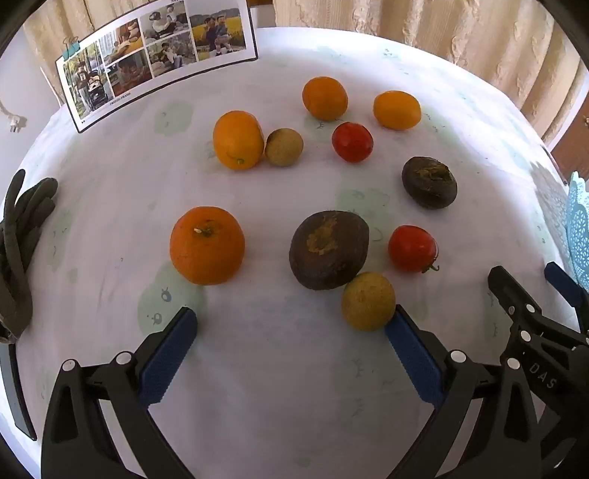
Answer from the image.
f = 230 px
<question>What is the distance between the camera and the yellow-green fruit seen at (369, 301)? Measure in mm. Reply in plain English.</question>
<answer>Depth: 94 mm.</answer>
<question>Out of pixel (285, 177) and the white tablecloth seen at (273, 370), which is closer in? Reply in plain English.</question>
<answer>Should be the white tablecloth seen at (273, 370).</answer>
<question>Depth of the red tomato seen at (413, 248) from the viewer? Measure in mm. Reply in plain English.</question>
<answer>Somewhere near 106 mm.</answer>
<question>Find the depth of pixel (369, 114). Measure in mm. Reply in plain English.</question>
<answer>About 183 mm from the camera.</answer>
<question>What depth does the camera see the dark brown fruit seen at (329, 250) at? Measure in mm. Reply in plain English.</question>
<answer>Approximately 101 mm.</answer>
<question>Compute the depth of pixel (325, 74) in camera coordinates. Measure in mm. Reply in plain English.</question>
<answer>It's 221 mm away.</answer>
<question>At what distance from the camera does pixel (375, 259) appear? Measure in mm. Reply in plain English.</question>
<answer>Roughly 124 mm from the viewpoint.</answer>
